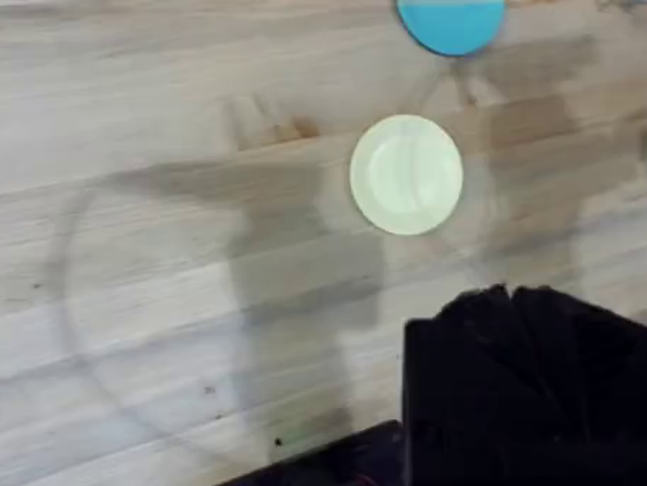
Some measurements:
1. Before the grasp: does the plate at [407, 162] fit within a 150 mm grip aperture?
yep
